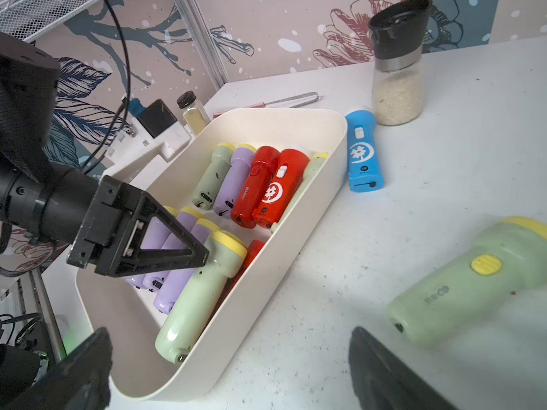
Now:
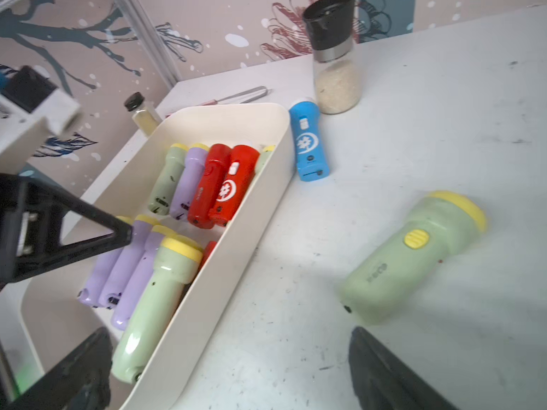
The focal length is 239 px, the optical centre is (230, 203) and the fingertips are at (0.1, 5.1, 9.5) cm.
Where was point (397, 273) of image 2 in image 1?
[461, 298]
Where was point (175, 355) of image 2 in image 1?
[216, 344]
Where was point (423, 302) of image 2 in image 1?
[487, 334]
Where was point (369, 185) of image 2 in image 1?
[429, 203]
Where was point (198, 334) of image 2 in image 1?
[237, 328]
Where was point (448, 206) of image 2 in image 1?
[528, 234]
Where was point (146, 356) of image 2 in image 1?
[189, 340]
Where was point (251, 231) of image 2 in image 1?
[297, 236]
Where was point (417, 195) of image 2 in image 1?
[486, 218]
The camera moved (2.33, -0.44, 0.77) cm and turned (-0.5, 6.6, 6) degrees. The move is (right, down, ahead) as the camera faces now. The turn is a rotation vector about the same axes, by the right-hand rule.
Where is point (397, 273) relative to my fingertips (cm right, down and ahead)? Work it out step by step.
Match in image 1: (461, 298)
Lens distortion: small
Corrected for the turn = (461, 298) rotated by (0.5, -6.6, -6) degrees = (420, 266)
Disparity in x = 420 - 397 = 23 px
Pixels from centre = 420 - 230 = 190 px
Depth = (focal length * move right - pixels from centre * move ahead) / disparity = (239 * 2.33 - 190 * 0.77) / 23 = (556.87 - 146.3) / 23 = 410.57 / 23 = 17.9 cm
Right of the camera ≈ 12.6 cm
Down from the camera ≈ 4.9 cm
Offset = (right, down, depth) - fingertips = (12.6, 4.9, 17.9) - (0.1, 5.1, 9.5) = (12.5, -0.2, 8.4) cm
Between the fingers? no
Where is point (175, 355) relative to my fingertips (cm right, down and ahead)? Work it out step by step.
Match in image 1: (216, 344)
Lens distortion: small
Corrected for the turn = (216, 344) rotated by (0.5, -6.6, -6) degrees = (203, 345)
Disparity in x = 203 - 175 = 28 px
Pixels from centre = 203 - 230 = -27 px
Depth = (focal length * move right - pixels from centre * move ahead) / disparity = (239 * 2.33 - (-27) * 0.77) / 28 = (556.87 - (-20.79)) / 28 = 577.66 / 28 = 20.6 cm
Right of the camera ≈ -4.8 cm
Down from the camera ≈ 12.3 cm
Offset = (right, down, depth) - fingertips = (-4.8, 12.3, 20.6) - (0.1, 5.1, 9.5) = (-4.9, 7.2, 11.1) cm
Between the fingers? no
